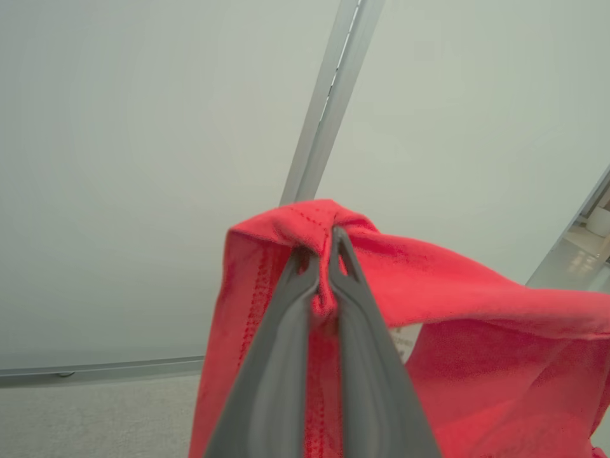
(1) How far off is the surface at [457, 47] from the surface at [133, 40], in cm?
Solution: 53.3cm
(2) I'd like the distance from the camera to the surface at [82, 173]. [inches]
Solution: 18.9in
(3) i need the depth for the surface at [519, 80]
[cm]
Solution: 61.8cm
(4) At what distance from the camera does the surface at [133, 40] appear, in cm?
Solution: 38.7cm
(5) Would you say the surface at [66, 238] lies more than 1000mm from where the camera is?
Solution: No
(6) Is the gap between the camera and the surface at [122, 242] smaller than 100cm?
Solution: Yes
